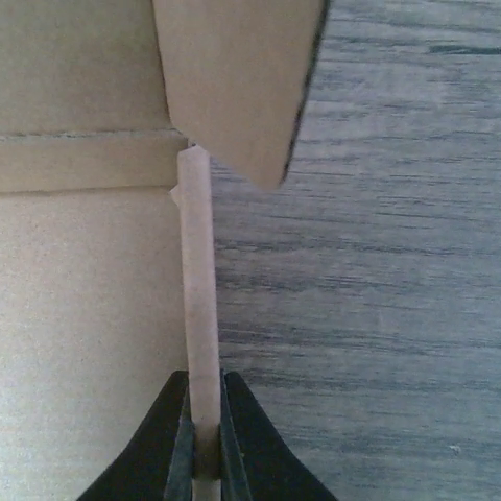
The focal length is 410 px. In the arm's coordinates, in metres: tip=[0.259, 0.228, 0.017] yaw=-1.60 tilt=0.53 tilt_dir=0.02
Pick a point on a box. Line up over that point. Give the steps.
Box: at (41, 224)
Going straight down, the gripper lands at: (205, 397)
Error right in the picture ≈ -0.042 m
Error up in the picture ≈ 0.042 m
Picture right, in the arm's axes = (cos(yaw), sin(yaw)) = (cos(-1.60), sin(-1.60)) = (-0.029, -1.000)
Picture up, in the arm's axes = (-sin(yaw), cos(yaw)) = (1.000, -0.029)
Move = error right * picture right + error up * picture up = -0.042 * (-0.029, -1.000) + 0.042 * (1.000, -0.029) = (0.043, 0.041) m
Target = tip + move = (0.259, 0.228) + (0.043, 0.041) = (0.302, 0.269) m
Distance to move = sqrt(0.043^2 + 0.041^2) = 0.059 m
Lined up before moving (within 0.02 m)? 0.059 >= 0.02, so no
